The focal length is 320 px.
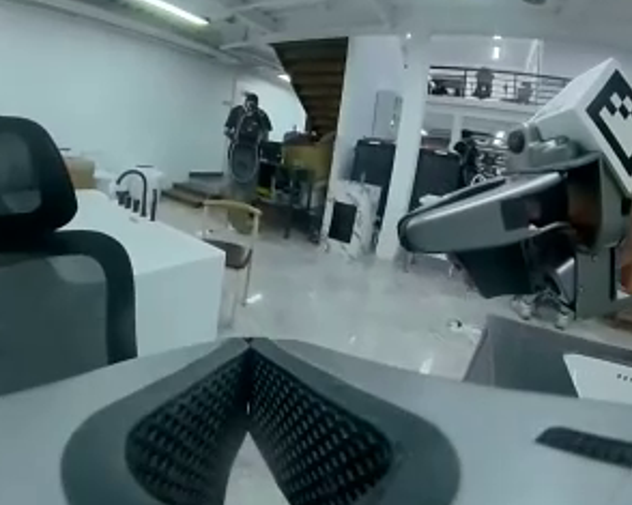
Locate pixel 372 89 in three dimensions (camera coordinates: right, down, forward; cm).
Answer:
(89.4, -229.4, 433.3)

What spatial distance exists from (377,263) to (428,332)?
50.01 inches

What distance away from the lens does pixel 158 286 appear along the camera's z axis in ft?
3.93

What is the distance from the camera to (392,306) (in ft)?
8.69

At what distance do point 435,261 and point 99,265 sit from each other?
3.83 meters

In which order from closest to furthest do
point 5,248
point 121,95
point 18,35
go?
point 5,248 < point 18,35 < point 121,95

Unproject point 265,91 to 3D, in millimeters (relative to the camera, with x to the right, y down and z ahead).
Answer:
(-757, -2603, 4794)

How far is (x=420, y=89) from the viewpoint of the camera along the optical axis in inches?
127.05

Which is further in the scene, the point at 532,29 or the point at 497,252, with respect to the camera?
the point at 532,29

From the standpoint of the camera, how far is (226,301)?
81.62 inches

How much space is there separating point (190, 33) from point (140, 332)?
4325mm

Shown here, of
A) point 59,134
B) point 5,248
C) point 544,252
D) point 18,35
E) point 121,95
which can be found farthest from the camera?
point 121,95

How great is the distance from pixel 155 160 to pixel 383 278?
11.392ft

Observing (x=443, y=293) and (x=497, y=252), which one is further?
(x=443, y=293)

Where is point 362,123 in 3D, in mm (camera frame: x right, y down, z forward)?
(681, -1736, 4276)

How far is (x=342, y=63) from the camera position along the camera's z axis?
4.05 m

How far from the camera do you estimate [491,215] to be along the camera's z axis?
193 mm

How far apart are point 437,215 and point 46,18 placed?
437.3 centimetres

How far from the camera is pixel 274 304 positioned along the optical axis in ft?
7.61

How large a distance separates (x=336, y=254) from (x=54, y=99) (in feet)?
12.19

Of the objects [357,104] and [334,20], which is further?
[357,104]

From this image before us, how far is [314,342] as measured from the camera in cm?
198.6

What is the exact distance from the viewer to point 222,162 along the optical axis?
534.6 centimetres
